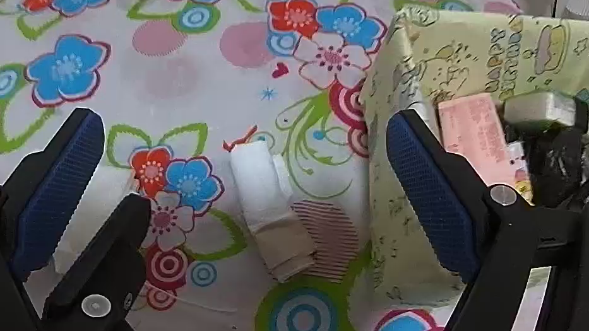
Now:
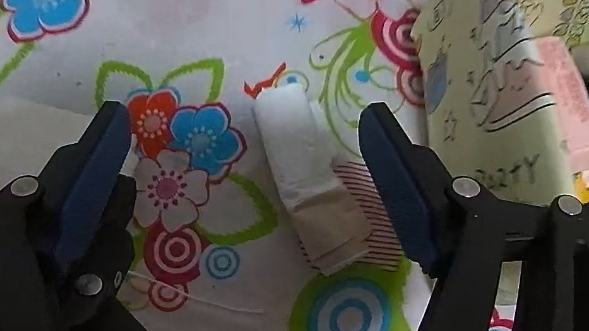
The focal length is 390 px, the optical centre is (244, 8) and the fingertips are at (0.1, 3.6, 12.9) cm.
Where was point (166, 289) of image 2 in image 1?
[160, 293]
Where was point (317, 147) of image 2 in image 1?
[277, 189]
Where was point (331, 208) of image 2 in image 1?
[284, 231]
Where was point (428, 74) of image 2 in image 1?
[370, 131]
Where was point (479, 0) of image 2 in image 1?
[393, 73]
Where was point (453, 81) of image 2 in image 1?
[379, 136]
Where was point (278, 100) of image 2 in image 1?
[248, 154]
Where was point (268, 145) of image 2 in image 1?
[240, 187]
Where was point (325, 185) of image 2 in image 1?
[280, 215]
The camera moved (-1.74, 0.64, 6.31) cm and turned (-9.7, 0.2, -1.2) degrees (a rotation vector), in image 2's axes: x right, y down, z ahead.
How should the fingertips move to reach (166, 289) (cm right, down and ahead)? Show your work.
In image 1: (160, 293)
Lens distortion: too large to triangulate
Depth by eye ≈ 13.6 cm
Right of the camera ≈ -3.4 cm
Down from the camera ≈ 12.3 cm
Offset = (right, down, depth) − fingertips = (-3.4, 12.3, 13.6) − (0.1, 3.6, 12.9) = (-3.5, 8.7, 0.7) cm
Would the fingertips close on that exact spot? no
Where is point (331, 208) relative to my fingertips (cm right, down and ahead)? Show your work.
In image 1: (284, 231)
Lens distortion: too large to triangulate
Depth by eye ≈ 14.7 cm
Right of the camera ≈ 3.7 cm
Down from the camera ≈ 8.5 cm
Offset = (right, down, depth) − fingertips = (3.7, 8.5, 14.7) − (0.1, 3.6, 12.9) = (3.6, 4.9, 1.8) cm
Would the fingertips close on that exact spot? no
